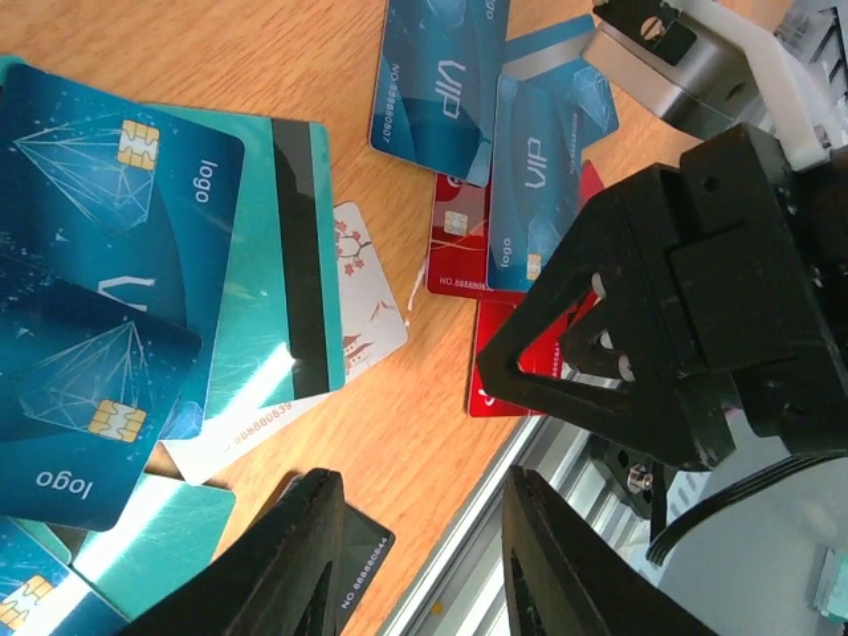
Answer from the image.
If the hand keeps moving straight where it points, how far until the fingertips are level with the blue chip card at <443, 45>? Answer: The approach-axis offset between the TCP and the blue chip card at <443, 45> is 14.1 cm.
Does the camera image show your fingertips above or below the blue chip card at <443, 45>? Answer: In the camera image, the fingertips are below the blue chip card at <443, 45>.
